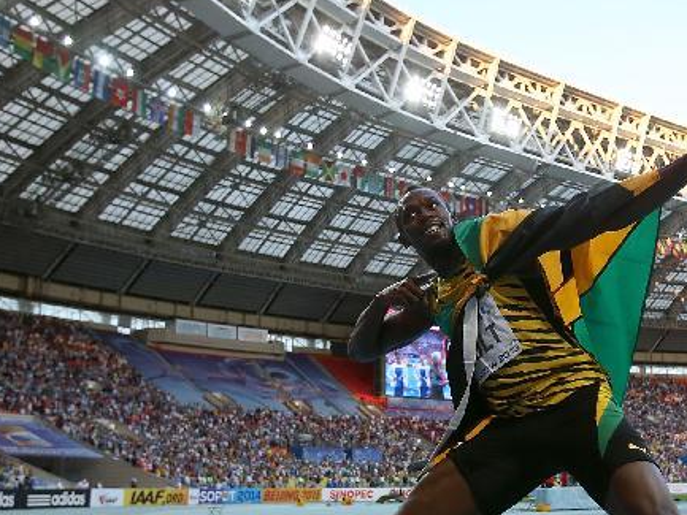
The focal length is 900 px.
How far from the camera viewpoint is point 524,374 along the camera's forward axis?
11.3ft

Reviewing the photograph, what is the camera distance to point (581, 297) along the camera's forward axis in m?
3.57

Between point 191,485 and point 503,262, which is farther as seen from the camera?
point 191,485

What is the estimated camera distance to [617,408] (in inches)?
134

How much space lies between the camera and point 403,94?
36653mm

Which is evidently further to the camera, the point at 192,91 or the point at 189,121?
the point at 192,91

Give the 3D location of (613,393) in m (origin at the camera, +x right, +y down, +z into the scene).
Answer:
(1.07, 0.54, 3.45)

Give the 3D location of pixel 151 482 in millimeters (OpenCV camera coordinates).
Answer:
(-8333, 9967, 40891)

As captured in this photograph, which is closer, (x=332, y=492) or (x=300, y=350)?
(x=332, y=492)

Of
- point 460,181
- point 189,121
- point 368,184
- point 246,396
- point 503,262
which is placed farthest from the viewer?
point 246,396

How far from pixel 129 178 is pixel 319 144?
8.15 meters

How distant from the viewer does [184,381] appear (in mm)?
51146

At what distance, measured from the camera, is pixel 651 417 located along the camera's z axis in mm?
60550

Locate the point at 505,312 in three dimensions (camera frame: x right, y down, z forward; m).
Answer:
(0.64, 0.22, 3.54)

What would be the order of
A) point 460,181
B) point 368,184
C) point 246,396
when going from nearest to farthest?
point 368,184
point 460,181
point 246,396

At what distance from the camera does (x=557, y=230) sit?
3.26 meters

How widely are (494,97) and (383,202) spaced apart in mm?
9211

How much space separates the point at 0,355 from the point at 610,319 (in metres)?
44.1

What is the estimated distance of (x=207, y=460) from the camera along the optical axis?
44.0 meters

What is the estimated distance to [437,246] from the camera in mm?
3774

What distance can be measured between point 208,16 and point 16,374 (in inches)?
871

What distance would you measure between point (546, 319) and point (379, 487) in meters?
42.3

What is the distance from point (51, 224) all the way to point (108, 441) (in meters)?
10.0
